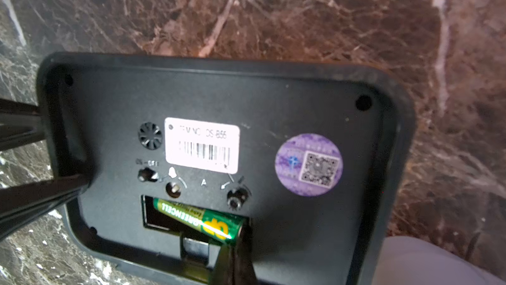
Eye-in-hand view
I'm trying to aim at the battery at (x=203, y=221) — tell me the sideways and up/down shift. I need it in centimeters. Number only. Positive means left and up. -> (1.3, 1.5)
